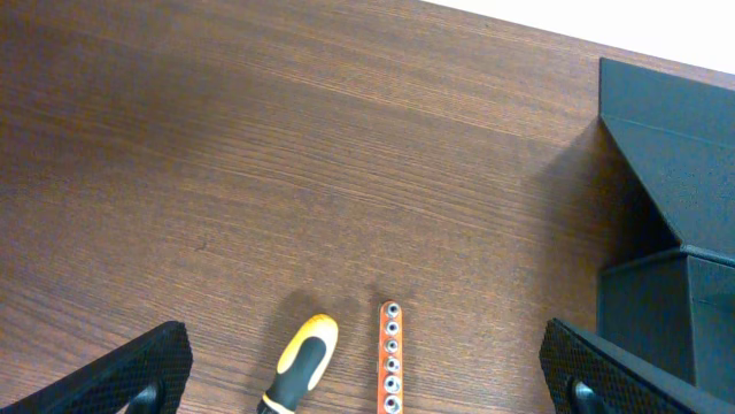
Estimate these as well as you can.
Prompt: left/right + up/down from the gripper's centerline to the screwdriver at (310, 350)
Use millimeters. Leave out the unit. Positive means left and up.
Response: [39, -122]

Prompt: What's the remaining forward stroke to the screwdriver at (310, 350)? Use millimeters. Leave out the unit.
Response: 110

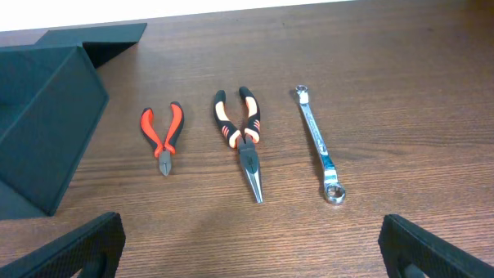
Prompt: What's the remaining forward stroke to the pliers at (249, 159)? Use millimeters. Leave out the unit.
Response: 159

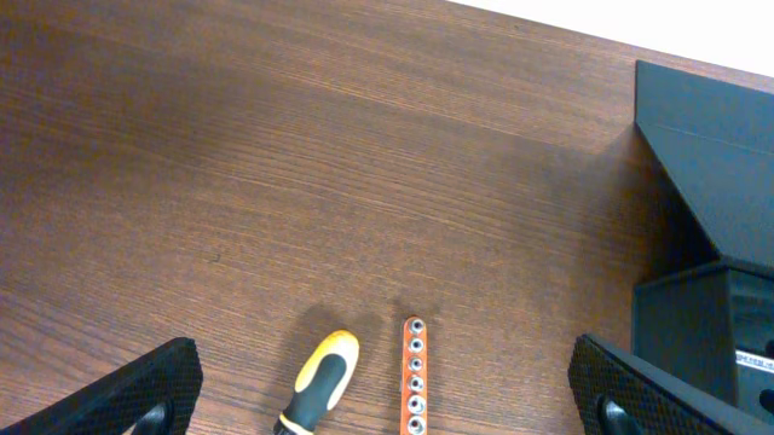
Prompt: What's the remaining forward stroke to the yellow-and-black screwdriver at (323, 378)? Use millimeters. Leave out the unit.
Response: 106

